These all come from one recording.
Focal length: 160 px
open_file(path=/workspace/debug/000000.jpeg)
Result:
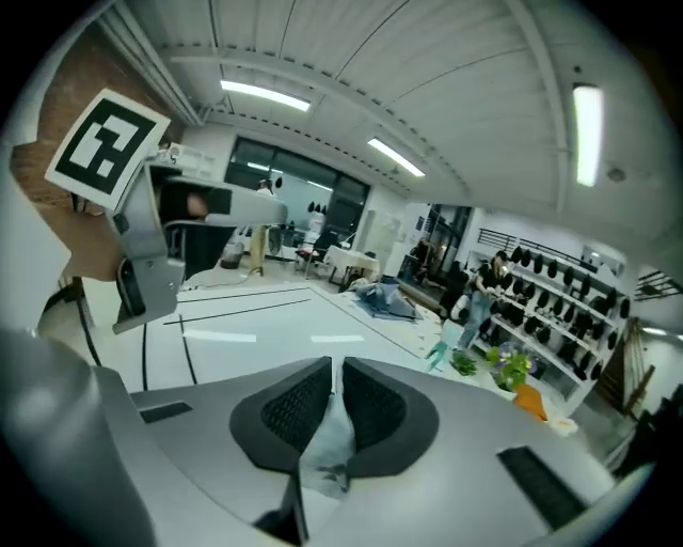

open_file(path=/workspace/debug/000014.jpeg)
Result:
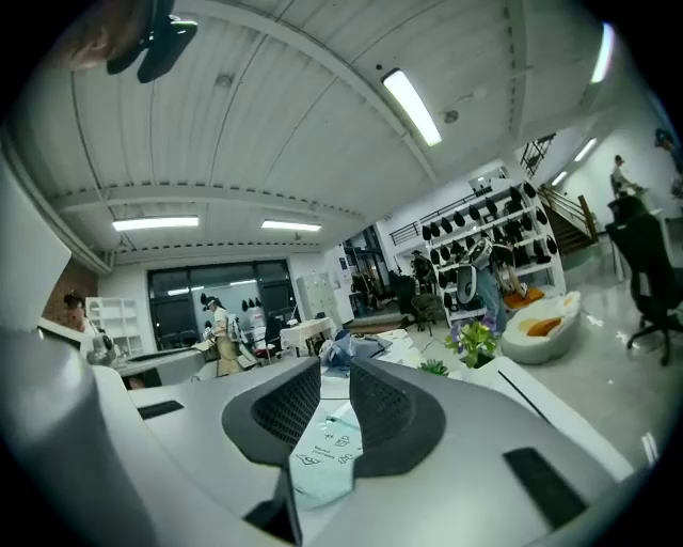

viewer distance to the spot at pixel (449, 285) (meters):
2.37
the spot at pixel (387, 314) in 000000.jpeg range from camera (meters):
0.90
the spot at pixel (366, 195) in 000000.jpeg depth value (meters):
4.00
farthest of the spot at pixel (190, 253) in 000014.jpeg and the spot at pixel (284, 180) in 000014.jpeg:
spot at pixel (190, 253) in 000014.jpeg
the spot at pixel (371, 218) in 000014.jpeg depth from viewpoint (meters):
3.76
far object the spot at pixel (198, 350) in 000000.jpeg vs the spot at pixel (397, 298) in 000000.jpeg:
spot at pixel (397, 298) in 000000.jpeg
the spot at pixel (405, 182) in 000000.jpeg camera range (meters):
3.60
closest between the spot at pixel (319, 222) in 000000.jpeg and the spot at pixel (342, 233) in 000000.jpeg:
spot at pixel (319, 222) in 000000.jpeg
